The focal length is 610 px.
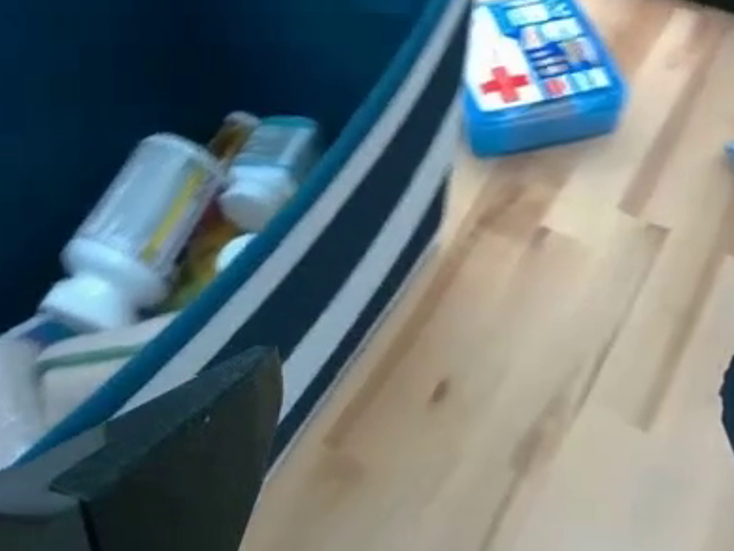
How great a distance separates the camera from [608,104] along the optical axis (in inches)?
18.43

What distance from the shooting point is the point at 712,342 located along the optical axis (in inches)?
15.26

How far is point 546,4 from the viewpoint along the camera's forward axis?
0.53 meters

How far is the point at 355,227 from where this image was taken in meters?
0.24

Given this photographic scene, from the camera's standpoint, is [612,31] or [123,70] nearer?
[123,70]

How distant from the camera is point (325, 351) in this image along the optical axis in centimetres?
31.6

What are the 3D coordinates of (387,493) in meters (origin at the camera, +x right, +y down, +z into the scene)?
(0.013, 0.132, 0.374)

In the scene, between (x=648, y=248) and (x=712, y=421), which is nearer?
(x=712, y=421)

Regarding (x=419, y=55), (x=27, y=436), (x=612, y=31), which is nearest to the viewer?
(x=419, y=55)

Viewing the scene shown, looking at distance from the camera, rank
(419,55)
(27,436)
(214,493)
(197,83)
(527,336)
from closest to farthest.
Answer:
(214,493)
(419,55)
(27,436)
(527,336)
(197,83)

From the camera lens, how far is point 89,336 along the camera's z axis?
368mm

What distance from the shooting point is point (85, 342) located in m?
0.36

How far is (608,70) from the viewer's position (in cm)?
47.7

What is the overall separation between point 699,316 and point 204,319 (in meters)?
0.36

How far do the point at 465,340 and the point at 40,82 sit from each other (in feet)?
1.04

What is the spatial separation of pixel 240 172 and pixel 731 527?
382 millimetres

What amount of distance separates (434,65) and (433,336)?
8.86 inches

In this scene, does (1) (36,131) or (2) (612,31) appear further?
(2) (612,31)

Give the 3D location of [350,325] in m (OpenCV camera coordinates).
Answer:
(-0.008, 0.027, 0.334)

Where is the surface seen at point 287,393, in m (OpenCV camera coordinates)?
(-0.036, 0.055, 0.293)

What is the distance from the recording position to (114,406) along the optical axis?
0.16 metres

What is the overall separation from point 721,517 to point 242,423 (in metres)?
0.35
